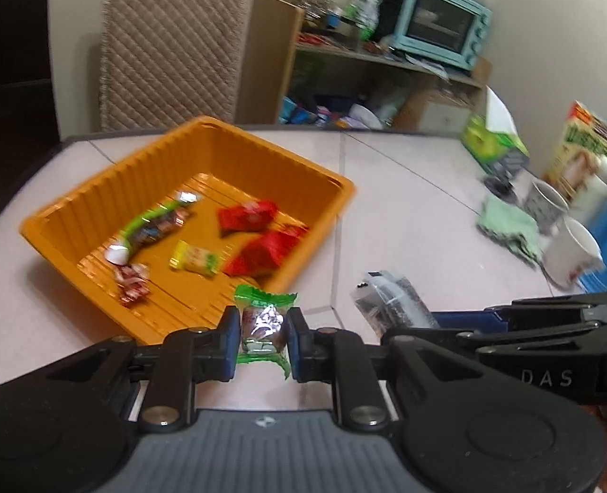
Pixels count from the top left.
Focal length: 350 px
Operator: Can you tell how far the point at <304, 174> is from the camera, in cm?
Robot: 39.4 cm
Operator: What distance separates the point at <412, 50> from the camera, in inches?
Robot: 43.3 in
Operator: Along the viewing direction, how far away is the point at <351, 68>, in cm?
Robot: 139.3 cm
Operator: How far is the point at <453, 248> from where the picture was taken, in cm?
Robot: 46.7 cm
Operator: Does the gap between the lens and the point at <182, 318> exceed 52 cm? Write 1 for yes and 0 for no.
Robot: 0
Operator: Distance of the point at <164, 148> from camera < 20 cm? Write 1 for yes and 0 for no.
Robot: 0
